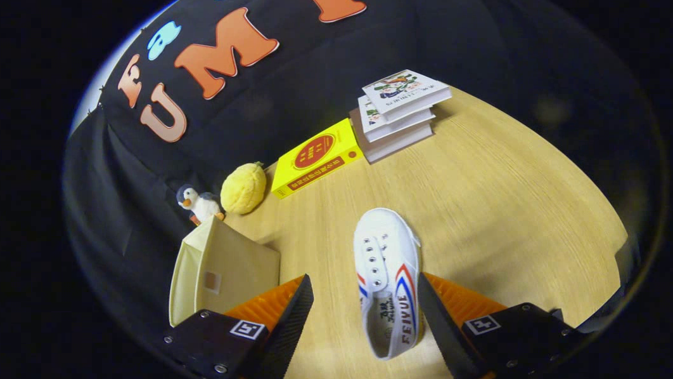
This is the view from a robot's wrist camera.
**With the white canvas shoe near (388,277) as zero, what's the depth of pixel (353,91) (centimetres)?**
42.9 cm.

**With the wooden table near (507,211) as zero, what's the depth of the yellow book near (316,157) (centimetres)?**
30.2 cm.

**With the pale yellow storage box near (222,271) as zero, what's the depth of the yellow plush ball near (244,188) (centimetres)?**
29.6 cm.

